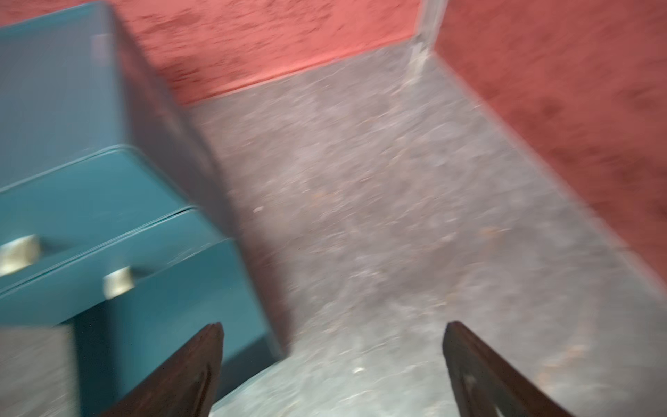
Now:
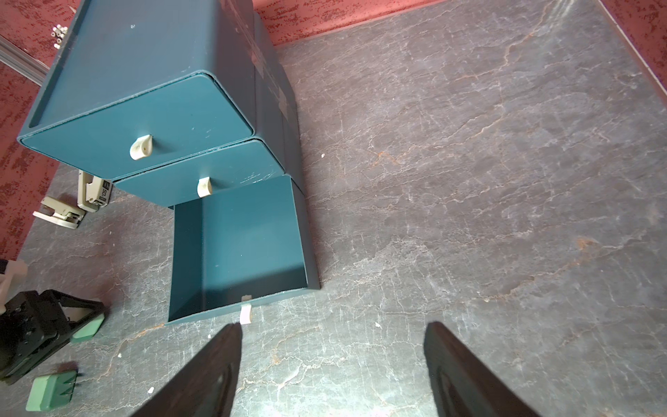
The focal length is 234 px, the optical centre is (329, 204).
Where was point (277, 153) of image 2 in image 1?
[214, 219]
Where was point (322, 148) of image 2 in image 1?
[255, 201]
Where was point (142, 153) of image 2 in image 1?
[23, 262]
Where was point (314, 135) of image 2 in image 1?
[244, 190]
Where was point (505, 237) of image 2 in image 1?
[437, 243]
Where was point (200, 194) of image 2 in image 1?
[112, 292]
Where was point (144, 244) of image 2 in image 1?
[9, 393]
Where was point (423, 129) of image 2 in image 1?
[348, 166]
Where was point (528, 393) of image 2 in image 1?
hidden
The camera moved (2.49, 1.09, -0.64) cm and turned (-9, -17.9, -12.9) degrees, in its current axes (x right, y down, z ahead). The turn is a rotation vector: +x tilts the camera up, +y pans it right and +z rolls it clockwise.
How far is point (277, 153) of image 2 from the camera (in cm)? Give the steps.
Same point in image 1: (214, 219)
Lens distortion: small
Without the rotation = (214, 219) rotated by (9, 17.9, 12.9) degrees = (297, 166)
Disparity in x = 297 - 277 = 20 px
Pixels from centre = 297 - 329 = -32 px
Depth = (focal length * move right - pixels from centre * move ahead) / disparity = (234 * 2.49 - (-32) * (-0.64)) / 20 = (582.66 - 20.48) / 20 = 562.18 / 20 = 28.1 cm
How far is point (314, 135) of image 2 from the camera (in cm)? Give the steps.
Same point in image 1: (244, 190)
Lens distortion: small
Without the rotation = (244, 190) rotated by (9, 17.9, 12.9) degrees = (328, 144)
Disparity in x = 328 - 314 = 14 px
Pixels from centre = 328 - 329 = -1 px
Depth = (focal length * move right - pixels from centre * move ahead) / disparity = (234 * 2.49 - (-1) * (-0.64)) / 14 = (582.66 - 0.64) / 14 = 582.02 / 14 = 41.6 cm
